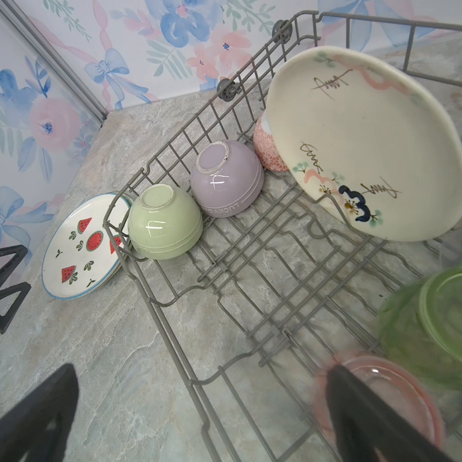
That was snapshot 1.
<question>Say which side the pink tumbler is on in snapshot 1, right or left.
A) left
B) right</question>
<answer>B</answer>
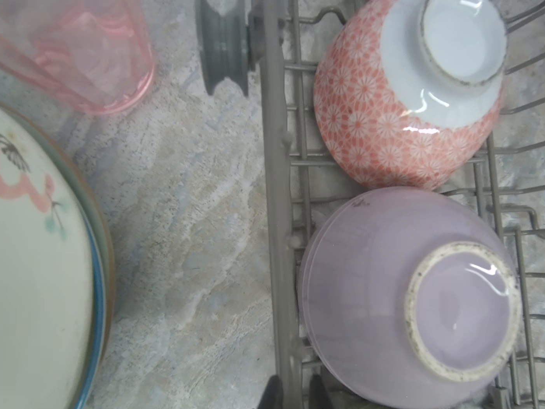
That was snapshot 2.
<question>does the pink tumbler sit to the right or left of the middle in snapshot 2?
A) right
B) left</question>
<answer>B</answer>
